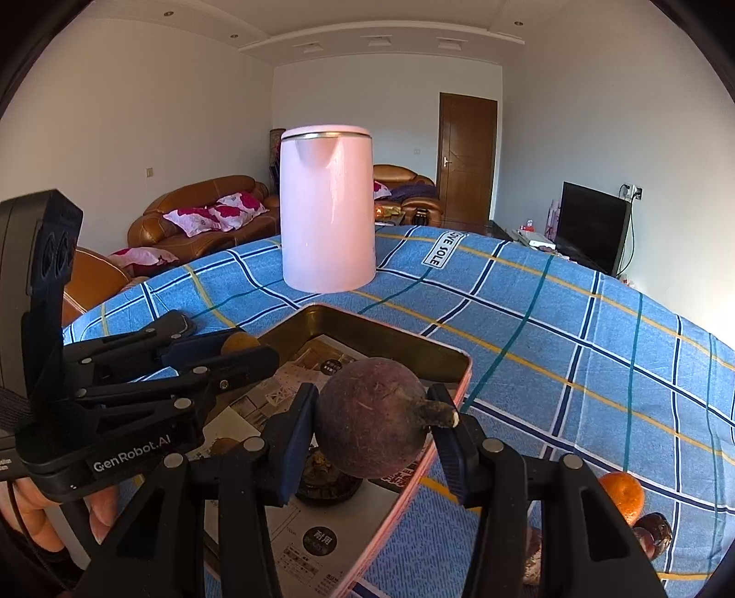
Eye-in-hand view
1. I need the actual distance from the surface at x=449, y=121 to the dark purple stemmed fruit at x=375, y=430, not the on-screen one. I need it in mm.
Estimated: 4490 mm.
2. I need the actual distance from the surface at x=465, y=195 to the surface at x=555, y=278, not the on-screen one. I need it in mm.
Estimated: 4166 mm.
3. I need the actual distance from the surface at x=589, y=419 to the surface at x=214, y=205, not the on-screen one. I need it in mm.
Estimated: 2998 mm.
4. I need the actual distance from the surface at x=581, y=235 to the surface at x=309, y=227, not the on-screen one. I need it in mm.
Estimated: 1807 mm.
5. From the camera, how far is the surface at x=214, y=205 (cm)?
Roughly 232.4 cm.
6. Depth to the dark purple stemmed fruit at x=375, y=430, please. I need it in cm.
Around 9.0 cm.
